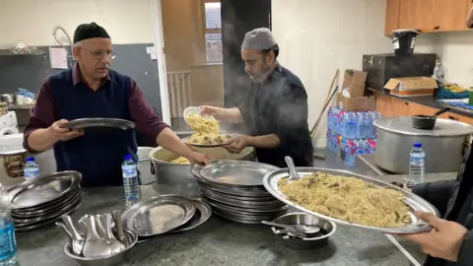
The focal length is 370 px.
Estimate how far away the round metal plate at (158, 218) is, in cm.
141.0
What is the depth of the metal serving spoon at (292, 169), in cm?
136.9
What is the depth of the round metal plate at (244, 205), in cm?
134.7
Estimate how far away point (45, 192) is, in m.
1.521
